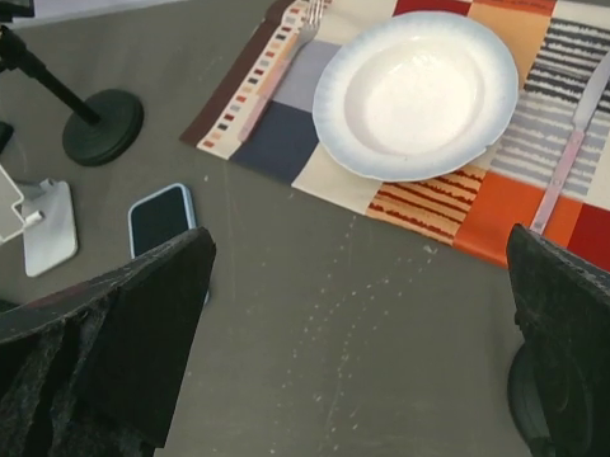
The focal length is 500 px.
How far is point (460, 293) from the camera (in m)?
0.440
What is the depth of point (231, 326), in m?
0.482
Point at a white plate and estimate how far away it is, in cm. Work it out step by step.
Location: (413, 98)
Edges: (320, 140), (511, 54)
Apparent span = sqrt((511 - 320)**2 + (140 - 54)**2) = 209 px
Actual span ~ 20.9 cm
Depth = focal length * actual span / apparent span = 500 * 20.9 / 209 = 50.0 cm
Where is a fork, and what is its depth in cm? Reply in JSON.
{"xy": [314, 13], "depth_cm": 64.2}
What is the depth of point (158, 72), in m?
0.675
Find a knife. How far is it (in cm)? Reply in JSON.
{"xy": [591, 95], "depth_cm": 49.0}
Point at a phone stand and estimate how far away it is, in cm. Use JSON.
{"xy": [34, 212], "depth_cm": 54.2}
